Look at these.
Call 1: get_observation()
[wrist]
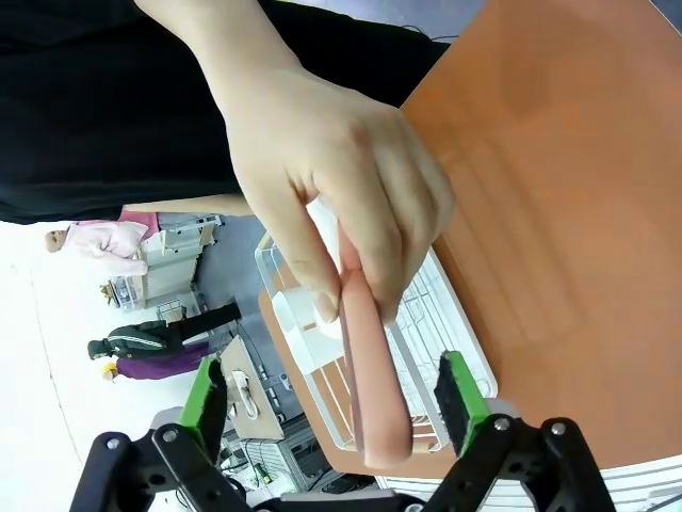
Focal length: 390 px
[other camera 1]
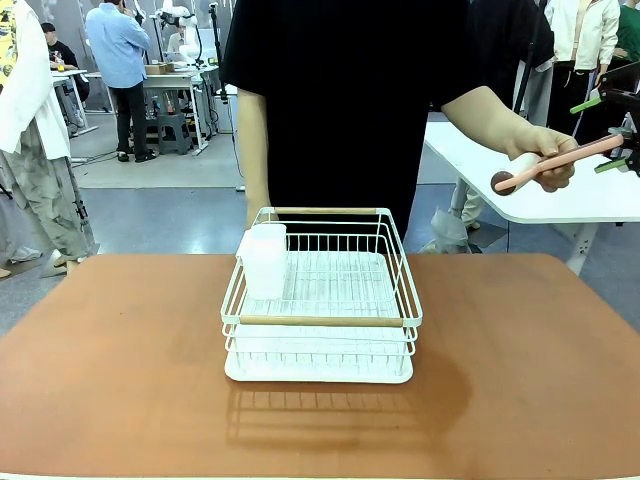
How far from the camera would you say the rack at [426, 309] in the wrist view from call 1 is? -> 610mm from the camera.
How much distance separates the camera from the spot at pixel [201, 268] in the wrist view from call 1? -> Roughly 5349mm.
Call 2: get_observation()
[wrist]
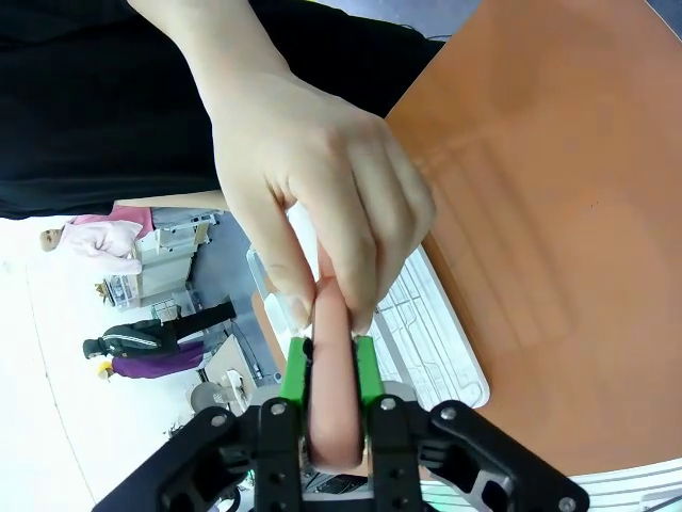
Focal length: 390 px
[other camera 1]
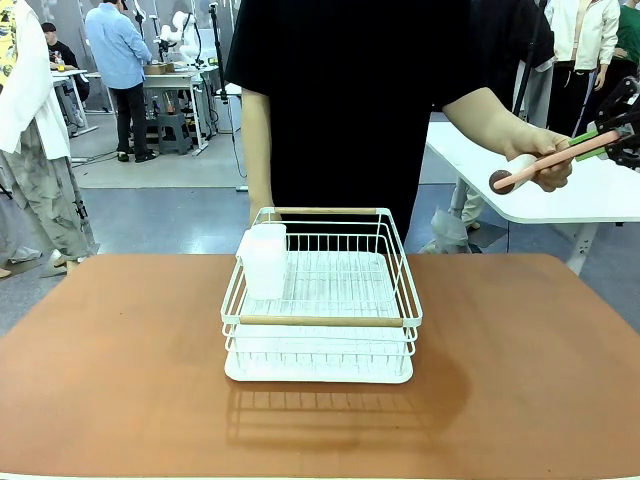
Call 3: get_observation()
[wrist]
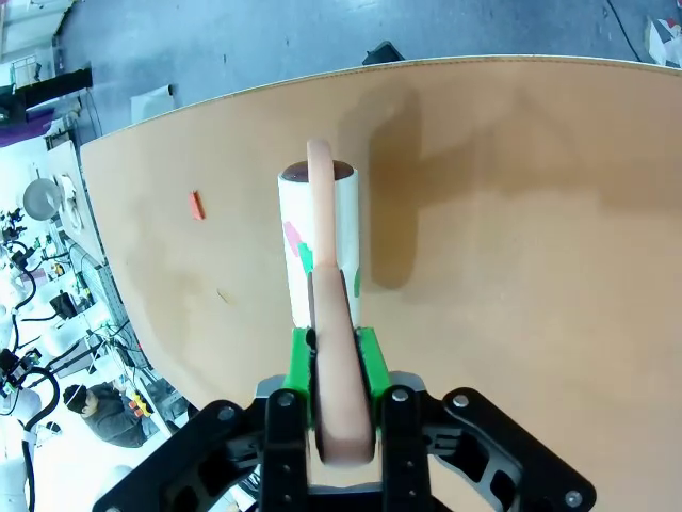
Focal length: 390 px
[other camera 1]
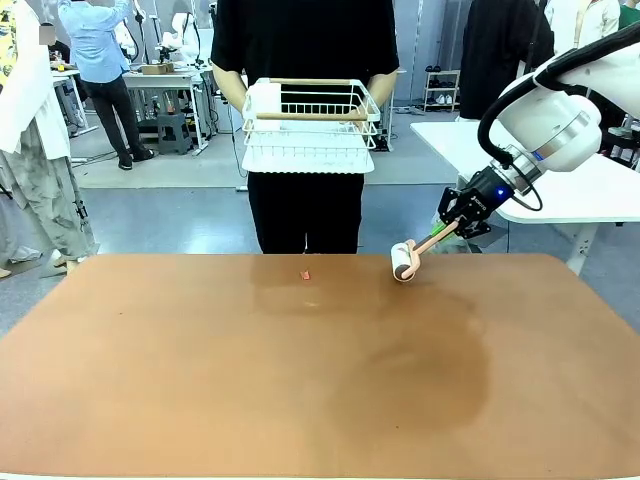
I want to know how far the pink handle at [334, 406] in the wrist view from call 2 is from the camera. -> Roughly 120mm from the viewpoint.
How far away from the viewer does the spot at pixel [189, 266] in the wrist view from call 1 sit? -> It's roughly 5254mm from the lens.
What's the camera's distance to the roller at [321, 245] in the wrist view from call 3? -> The depth is 184mm.
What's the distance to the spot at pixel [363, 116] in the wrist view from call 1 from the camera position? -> Roughly 201mm.
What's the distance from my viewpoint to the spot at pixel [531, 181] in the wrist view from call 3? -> About 177mm from the camera.
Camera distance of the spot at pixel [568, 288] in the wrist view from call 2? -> Maybe 395mm.
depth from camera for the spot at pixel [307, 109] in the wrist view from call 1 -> The spot at pixel [307, 109] in the wrist view from call 1 sits about 203mm away.
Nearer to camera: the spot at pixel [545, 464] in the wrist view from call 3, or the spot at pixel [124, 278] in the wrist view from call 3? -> That's the spot at pixel [545, 464] in the wrist view from call 3.
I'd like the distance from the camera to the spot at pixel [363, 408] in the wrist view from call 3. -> The depth is 122mm.
